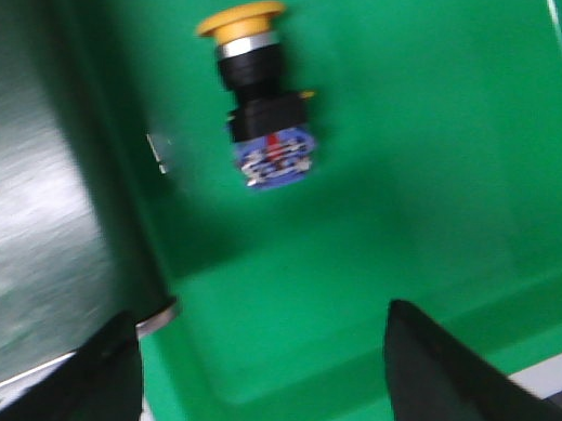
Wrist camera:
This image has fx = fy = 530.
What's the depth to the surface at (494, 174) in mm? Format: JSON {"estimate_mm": 274}
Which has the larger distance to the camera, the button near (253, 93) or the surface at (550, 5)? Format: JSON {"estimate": "surface at (550, 5)"}
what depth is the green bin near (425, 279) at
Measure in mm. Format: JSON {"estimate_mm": 276}
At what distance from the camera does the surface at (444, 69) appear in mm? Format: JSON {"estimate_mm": 262}
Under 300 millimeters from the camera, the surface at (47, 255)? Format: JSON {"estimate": true}
